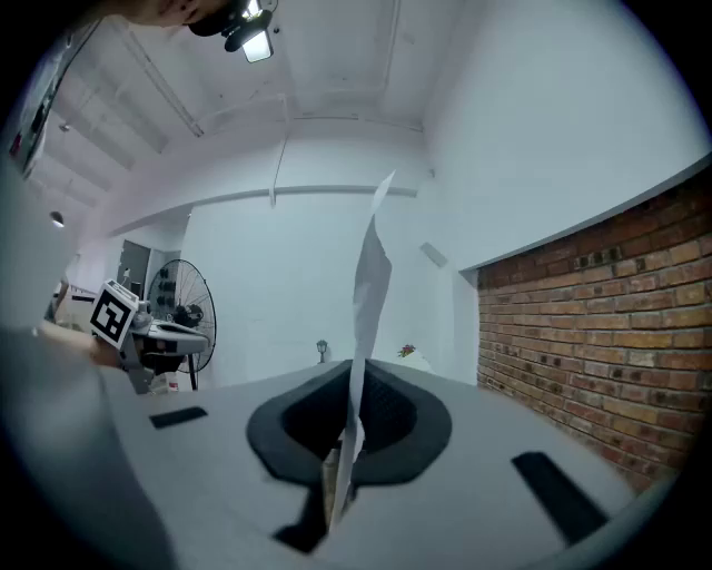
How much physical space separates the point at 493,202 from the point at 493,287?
52.5 centimetres

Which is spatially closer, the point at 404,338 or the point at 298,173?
the point at 404,338

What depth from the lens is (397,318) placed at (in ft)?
3.903

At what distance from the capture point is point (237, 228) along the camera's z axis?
4.188 ft

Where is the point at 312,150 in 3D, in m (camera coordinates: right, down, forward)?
(-0.426, -1.232, 1.343)

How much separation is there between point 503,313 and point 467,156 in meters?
1.037

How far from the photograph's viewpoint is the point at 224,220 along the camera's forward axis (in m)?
1.288

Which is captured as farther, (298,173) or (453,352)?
(298,173)

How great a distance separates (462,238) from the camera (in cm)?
102.4

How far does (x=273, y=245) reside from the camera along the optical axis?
125.9cm

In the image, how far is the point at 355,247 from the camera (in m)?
1.272

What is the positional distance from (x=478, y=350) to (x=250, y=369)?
67.07 inches

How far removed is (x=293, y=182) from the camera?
1285 millimetres

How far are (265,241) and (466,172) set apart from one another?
158.6cm

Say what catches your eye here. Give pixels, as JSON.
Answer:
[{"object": "sheet", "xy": [371, 267]}]

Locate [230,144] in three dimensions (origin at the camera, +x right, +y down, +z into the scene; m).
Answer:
(-1.488, -1.607, 1.372)

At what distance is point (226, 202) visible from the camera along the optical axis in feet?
4.330
